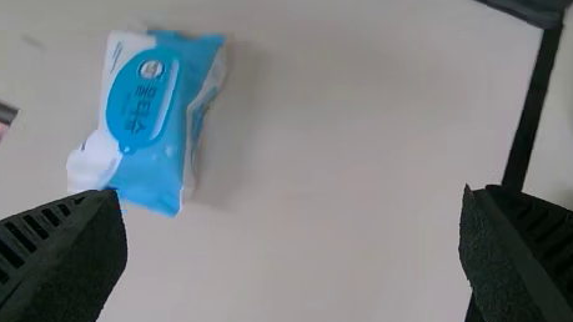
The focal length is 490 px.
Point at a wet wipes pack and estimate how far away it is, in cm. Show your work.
Position in the image: (161, 76)
Endpoints: (124, 199), (169, 32)
Apparent span = sqrt((169 - 124)^2 + (199 - 32)^2) = 173 px
True span: about 12.8 cm
Depth = focal length * true span / apparent span = 490 * 12.8 / 173 = 36.3 cm
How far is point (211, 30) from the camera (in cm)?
42.1
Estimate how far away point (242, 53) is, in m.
0.42
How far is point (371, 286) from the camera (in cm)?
38.5
